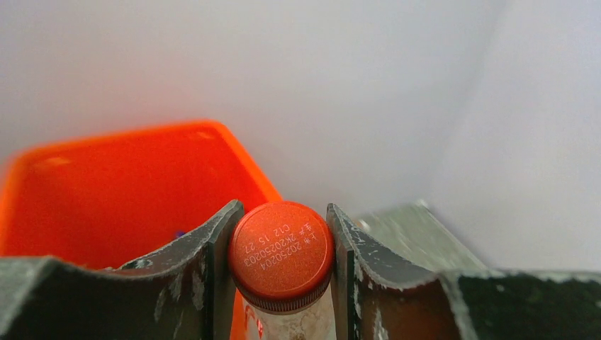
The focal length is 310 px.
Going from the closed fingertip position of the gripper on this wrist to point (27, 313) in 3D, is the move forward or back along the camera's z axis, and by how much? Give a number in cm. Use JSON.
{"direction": "back", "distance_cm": 11.7}

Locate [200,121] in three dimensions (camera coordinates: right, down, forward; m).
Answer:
(-0.176, -0.090, 0.542)

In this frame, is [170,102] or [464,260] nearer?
[170,102]

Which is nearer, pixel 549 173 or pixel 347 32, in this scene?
pixel 347 32

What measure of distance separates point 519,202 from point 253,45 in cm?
70.7

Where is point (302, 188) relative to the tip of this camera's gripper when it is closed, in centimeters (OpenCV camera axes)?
(1.4, 2.5, 62.6)

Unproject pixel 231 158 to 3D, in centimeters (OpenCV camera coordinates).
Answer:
(-10.8, -2.2, 48.6)

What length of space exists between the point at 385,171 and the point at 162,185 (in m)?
0.579

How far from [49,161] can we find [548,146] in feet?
3.041

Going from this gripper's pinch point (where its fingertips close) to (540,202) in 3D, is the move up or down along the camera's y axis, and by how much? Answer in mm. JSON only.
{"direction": "down", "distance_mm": 53}

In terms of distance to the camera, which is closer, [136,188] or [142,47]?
[142,47]

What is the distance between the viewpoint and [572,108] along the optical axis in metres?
0.606

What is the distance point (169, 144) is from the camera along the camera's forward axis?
1.703 feet

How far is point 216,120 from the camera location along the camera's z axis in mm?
584

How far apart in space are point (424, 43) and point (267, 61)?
0.358 metres

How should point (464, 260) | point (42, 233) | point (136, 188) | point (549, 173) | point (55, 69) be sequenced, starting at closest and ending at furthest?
point (42, 233), point (55, 69), point (136, 188), point (549, 173), point (464, 260)

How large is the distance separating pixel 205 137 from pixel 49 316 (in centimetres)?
53.0

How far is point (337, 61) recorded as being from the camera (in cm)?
61.1

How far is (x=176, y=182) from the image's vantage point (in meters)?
0.556

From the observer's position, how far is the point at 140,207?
54.5 centimetres

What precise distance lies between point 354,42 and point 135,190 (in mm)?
492

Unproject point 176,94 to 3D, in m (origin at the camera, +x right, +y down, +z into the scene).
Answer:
(-0.215, -0.135, 0.529)

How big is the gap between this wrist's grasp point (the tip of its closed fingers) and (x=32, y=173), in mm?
450

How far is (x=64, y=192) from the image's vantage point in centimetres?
46.3

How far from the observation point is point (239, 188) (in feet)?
1.580

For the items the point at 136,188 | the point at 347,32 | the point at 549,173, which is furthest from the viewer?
the point at 549,173

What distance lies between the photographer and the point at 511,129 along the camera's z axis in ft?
2.371
